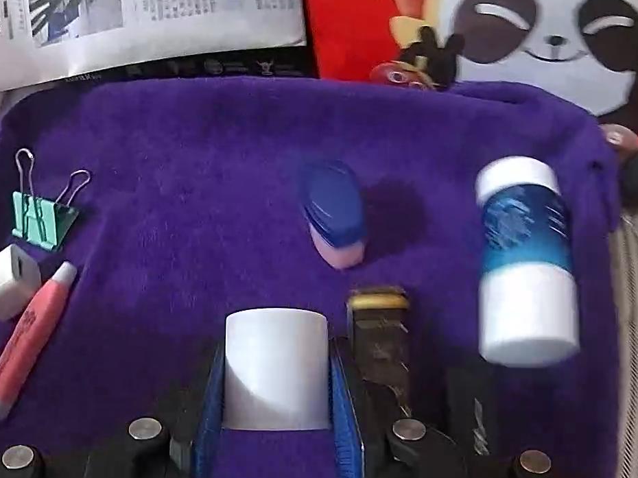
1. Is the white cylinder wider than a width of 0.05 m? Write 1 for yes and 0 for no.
0
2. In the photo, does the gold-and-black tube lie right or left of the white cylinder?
right
